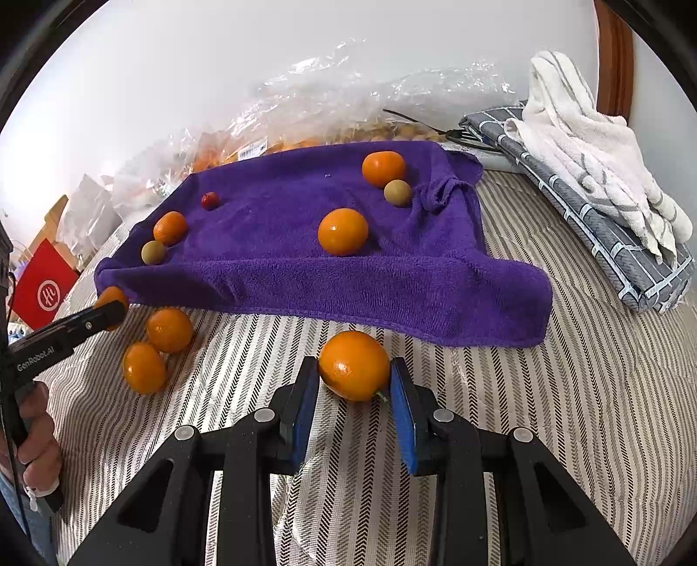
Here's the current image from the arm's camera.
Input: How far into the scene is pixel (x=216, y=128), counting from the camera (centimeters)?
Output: 38.3 cm.
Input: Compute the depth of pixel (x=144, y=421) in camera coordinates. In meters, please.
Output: 0.118 m.
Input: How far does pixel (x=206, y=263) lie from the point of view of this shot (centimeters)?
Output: 15.1 cm.
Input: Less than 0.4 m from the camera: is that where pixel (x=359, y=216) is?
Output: Yes.
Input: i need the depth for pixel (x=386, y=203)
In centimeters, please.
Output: 22.3 cm.
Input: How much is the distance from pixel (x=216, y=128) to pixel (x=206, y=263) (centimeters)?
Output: 40.7 cm.
